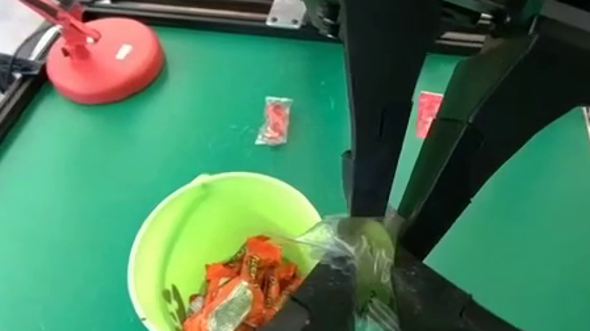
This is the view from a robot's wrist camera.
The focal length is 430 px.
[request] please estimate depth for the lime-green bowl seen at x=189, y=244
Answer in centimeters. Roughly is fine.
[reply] Roughly 38cm.
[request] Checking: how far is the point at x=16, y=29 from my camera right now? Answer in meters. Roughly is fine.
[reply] Roughly 2.11m.
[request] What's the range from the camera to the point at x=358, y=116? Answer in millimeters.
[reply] Roughly 103mm.
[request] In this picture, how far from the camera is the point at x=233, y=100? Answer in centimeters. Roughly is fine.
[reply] Roughly 57cm.
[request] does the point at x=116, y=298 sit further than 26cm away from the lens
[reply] Yes.
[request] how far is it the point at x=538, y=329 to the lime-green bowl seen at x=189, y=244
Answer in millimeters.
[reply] Roughly 331mm.
